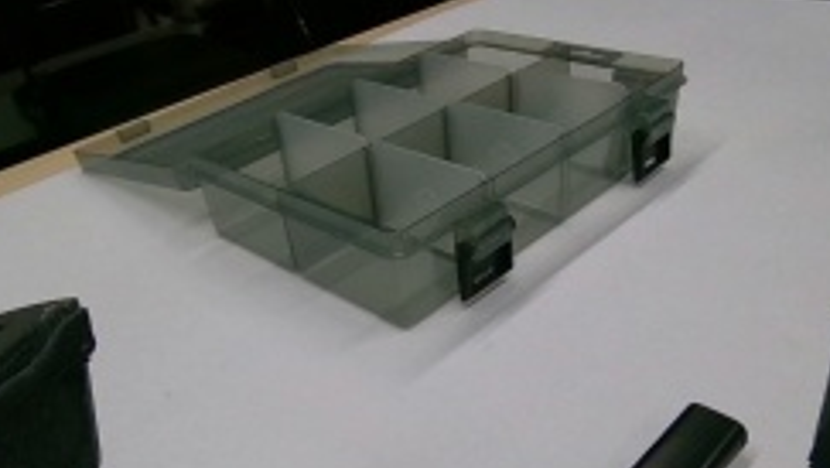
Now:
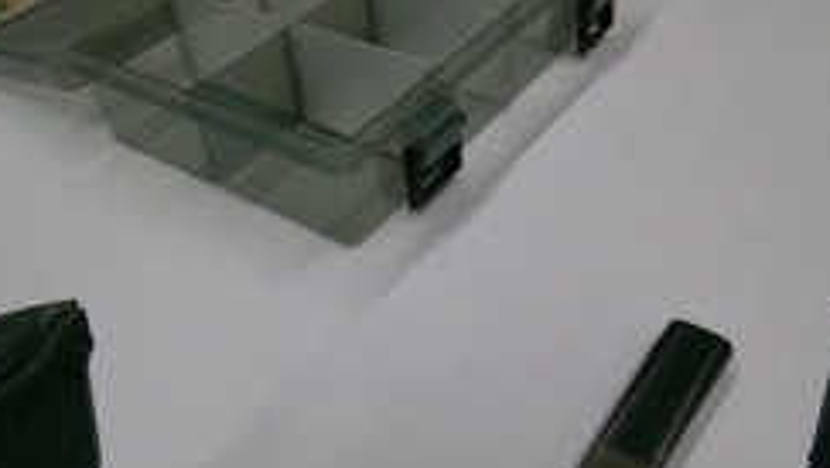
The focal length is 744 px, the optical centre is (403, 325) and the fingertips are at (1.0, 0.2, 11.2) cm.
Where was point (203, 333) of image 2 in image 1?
[260, 392]
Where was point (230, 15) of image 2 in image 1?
[323, 134]
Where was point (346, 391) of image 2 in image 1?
[379, 448]
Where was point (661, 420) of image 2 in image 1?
out of view
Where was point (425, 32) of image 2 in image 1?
[491, 156]
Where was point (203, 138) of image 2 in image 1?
[287, 232]
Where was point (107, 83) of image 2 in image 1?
[217, 184]
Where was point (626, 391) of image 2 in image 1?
[638, 462]
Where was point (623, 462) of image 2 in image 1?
out of view
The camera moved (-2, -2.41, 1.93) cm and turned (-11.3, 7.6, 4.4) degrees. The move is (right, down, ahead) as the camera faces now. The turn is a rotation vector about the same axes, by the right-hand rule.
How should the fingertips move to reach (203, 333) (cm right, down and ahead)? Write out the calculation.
Match in image 1: (260, 392)
Lens distortion: small
Corrected for the turn = (260, 392) rotated by (11.3, -7.6, -4.4) degrees = (154, 260)
Disparity in y = 260 − 333 = -73 px
Pixels from centre = 260 − 325 = -65 px
Depth = (focal length × move down − pixels from centre × move ahead) / disparity = (744 × (-2.41) − (-65) × 1.93) / (-73) = (-1793.04 − (-125.45)) / (-73) = -1667.59 / (-73) = 22.8 cm
Right of the camera = (x − centre x) × depth / focal length = (203 − 403) × 22.8 / 744 = -6.1 cm
Down from the camera = (y − centre y) × depth / focal length = (333 − 325) × 22.8 / 744 = 0.2 cm
Offset = (right, down, depth) − fingertips = (-6.1, 0.2, 22.8) − (1.0, 0.2, 11.2) = (-7.1, 0.0, 11.6) cm
Between the fingers? no
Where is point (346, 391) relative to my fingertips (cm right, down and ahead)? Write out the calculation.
Match in image 1: (379, 448)
Lens distortion: small
Corrected for the turn = (379, 448) rotated by (11.3, -7.6, -4.4) degrees = (284, 306)
Disparity in y = 306 − 391 = -85 px
Pixels from centre = 306 − 325 = -19 px
Depth = (focal length × move down − pixels from centre × move ahead) / disparity = (744 × (-2.41) − (-19) × 1.93) / (-85) = (-1793.04 − (-36.67)) / (-85) = -1756.37 / (-85) = 20.7 cm
Right of the camera = (x − centre x) × depth / focal length = (346 − 403) × 20.7 / 744 = -1.6 cm
Down from the camera = (y − centre y) × depth / focal length = (391 − 325) × 20.7 / 744 = 1.8 cm
Offset = (right, down, depth) − fingertips = (-1.6, 1.8, 20.7) − (1.0, 0.2, 11.2) = (-2.6, 1.6, 9.5) cm
Between the fingers? no
